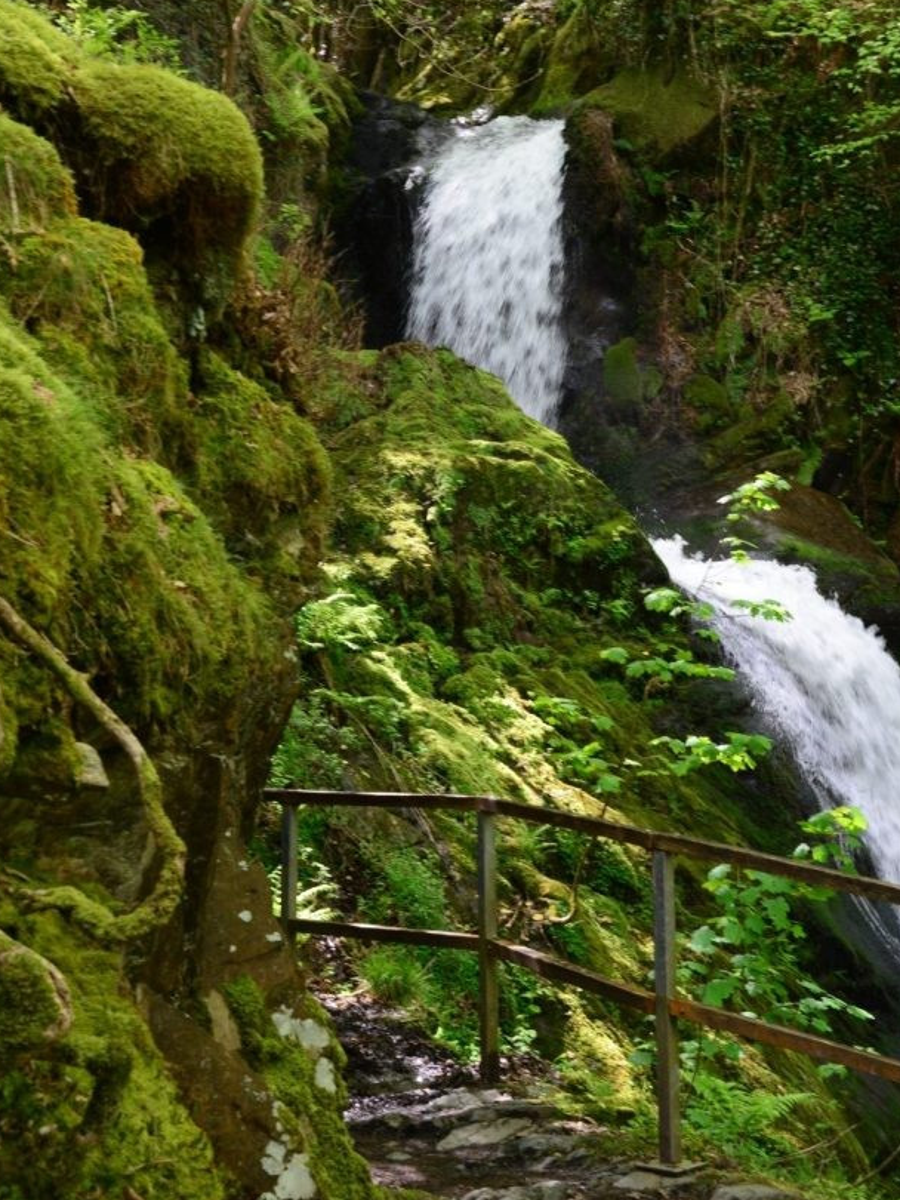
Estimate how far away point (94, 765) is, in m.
2.645
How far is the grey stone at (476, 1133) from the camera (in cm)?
448.8
